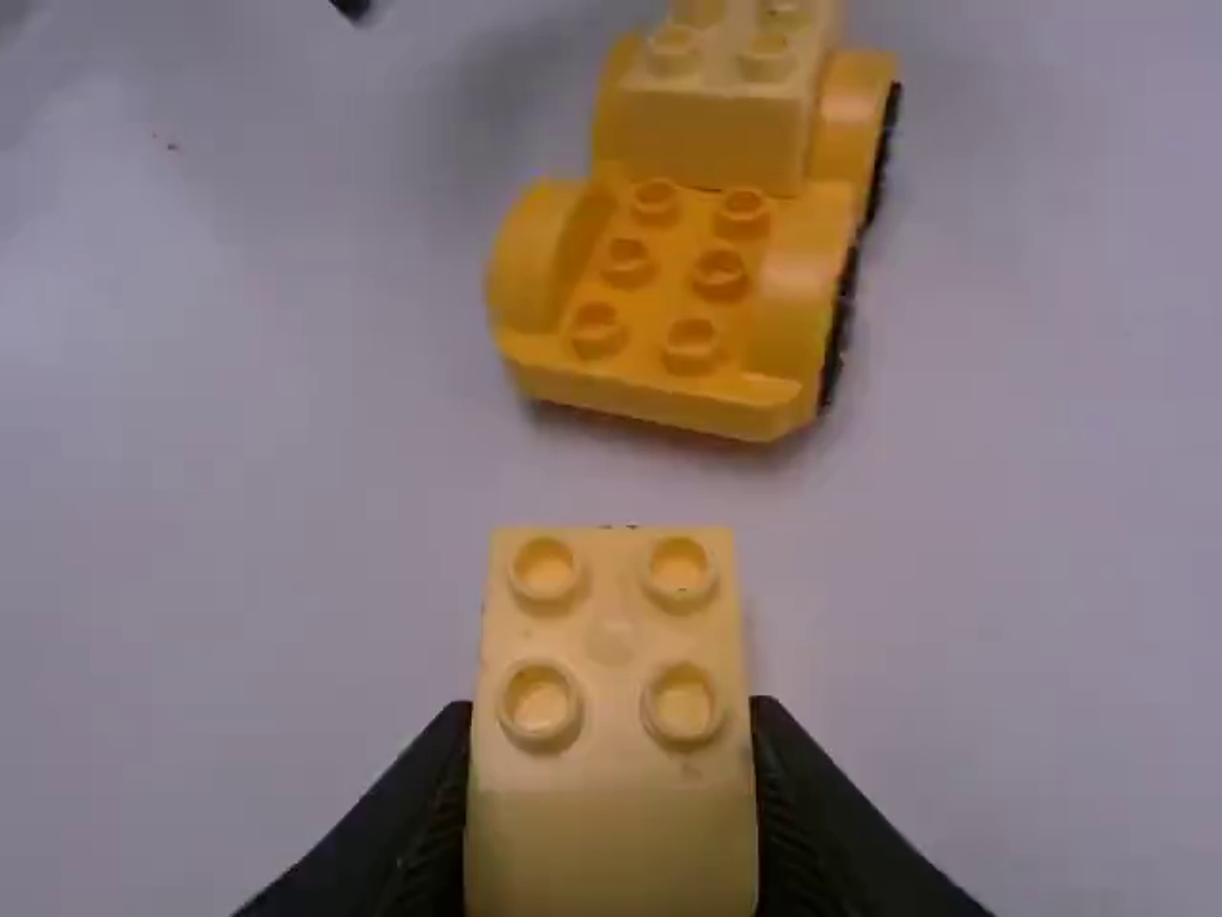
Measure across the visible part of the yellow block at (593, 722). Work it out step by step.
Real size ~ 3.1 cm
Edges: (474, 722), (749, 722)
Size in pixels = 749 - 474 = 275 px
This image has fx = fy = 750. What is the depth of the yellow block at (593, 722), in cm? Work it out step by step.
Distance = focal length * real size / size in pixels = 750 * 3.1 / 275 = 8.5 cm
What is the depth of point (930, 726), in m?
0.101
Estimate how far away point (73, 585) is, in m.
0.132
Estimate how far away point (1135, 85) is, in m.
0.172
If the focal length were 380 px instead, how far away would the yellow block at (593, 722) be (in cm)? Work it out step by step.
Distance = focal length * real size / size in pixels = 380 * 3.1 / 275 = 4.3 cm
